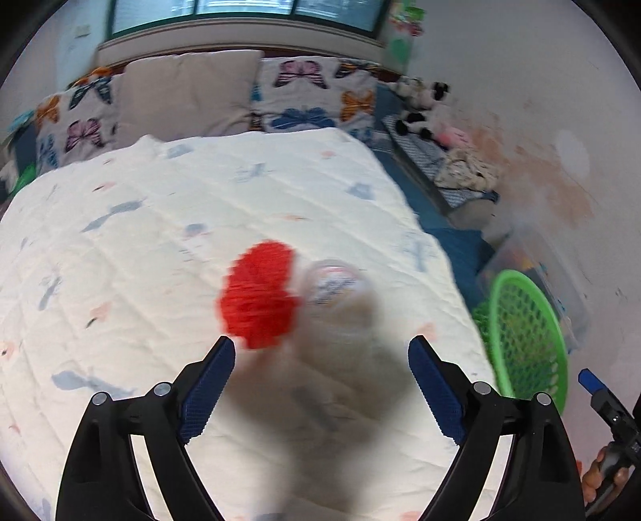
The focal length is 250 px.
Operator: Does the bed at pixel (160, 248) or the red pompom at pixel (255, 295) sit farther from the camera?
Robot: The bed
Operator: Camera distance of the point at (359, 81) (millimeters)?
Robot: Roughly 826 mm
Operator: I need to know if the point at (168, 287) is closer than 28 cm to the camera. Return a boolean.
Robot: True
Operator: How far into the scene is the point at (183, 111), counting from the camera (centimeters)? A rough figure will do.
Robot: Roughly 67 cm
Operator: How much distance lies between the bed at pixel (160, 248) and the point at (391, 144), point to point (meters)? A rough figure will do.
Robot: Roughly 1.26 m
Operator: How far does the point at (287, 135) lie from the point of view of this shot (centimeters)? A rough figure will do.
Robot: Roughly 40 cm
